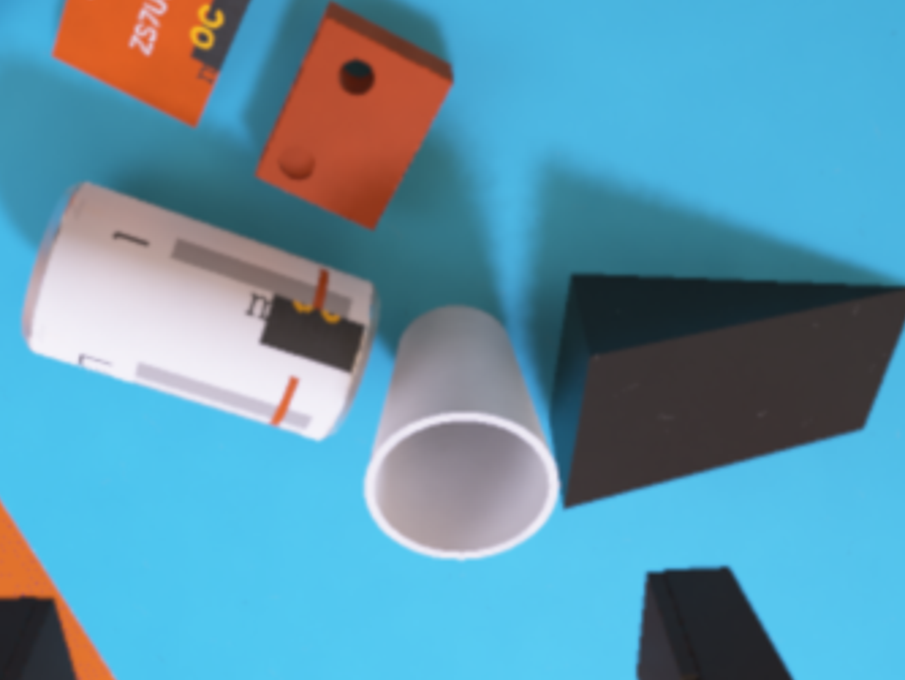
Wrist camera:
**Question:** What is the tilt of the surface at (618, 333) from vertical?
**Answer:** about 0 deg

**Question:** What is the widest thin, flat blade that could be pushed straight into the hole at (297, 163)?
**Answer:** about 13 mm

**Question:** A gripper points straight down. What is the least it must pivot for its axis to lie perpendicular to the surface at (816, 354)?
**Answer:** about 23 deg

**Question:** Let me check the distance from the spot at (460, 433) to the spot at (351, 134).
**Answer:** about 138 mm

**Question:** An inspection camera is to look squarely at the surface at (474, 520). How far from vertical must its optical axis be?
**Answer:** about 83 deg

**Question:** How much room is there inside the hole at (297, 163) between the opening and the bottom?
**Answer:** about 3 mm

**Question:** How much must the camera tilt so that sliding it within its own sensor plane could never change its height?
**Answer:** about 33 deg

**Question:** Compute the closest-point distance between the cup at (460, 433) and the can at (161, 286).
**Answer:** about 13 mm

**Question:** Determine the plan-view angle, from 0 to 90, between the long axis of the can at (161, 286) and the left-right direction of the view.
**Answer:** about 23 deg

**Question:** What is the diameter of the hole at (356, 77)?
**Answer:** about 13 mm

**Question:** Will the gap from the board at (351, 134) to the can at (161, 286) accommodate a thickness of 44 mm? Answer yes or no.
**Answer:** no

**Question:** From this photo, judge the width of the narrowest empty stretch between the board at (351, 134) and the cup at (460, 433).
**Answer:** about 49 mm

